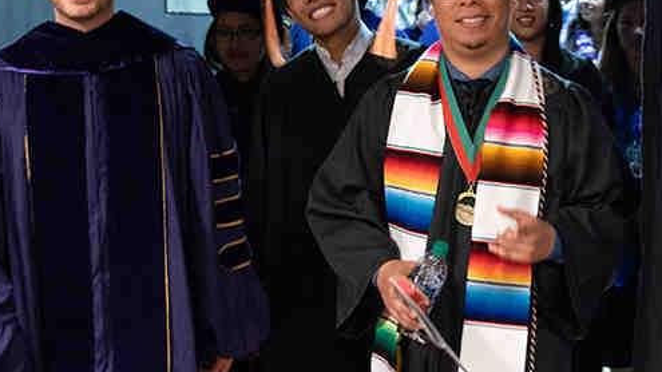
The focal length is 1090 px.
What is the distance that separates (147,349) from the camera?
278 centimetres

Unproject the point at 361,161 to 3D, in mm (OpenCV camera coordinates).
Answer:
(76, -62, 2727)

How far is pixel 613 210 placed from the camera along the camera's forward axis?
258 cm

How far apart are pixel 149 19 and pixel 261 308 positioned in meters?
2.91

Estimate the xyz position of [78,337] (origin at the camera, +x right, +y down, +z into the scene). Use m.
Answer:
(-0.64, 0.38, 2.74)

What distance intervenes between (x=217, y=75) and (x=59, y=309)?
5.23 ft

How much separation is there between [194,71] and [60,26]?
369 millimetres

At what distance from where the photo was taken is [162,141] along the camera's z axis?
9.11 ft

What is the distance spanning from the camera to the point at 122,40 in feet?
9.07

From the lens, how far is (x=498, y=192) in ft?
8.24

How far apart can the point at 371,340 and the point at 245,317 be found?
0.54 meters

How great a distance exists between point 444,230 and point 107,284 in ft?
2.81

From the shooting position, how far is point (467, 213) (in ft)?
8.31

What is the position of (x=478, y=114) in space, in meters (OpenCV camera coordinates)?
(0.35, -0.17, 2.60)

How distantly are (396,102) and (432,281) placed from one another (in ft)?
1.54

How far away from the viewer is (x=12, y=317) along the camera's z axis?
2.68 meters

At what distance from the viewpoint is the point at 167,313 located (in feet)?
9.20

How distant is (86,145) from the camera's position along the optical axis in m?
2.71
